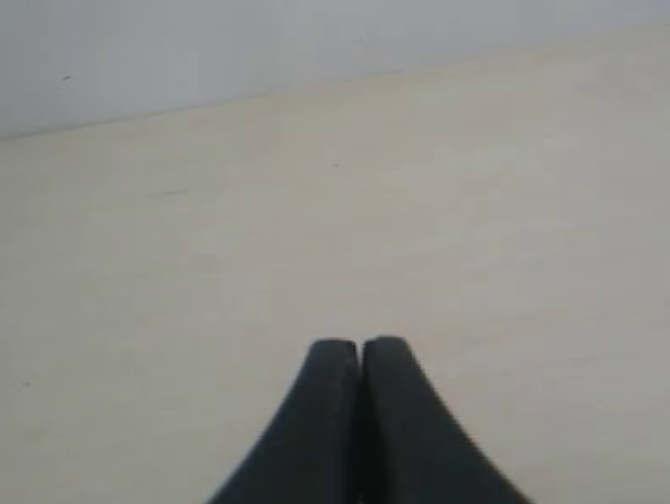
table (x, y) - <148, 288>
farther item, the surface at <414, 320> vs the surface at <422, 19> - The surface at <422, 19>
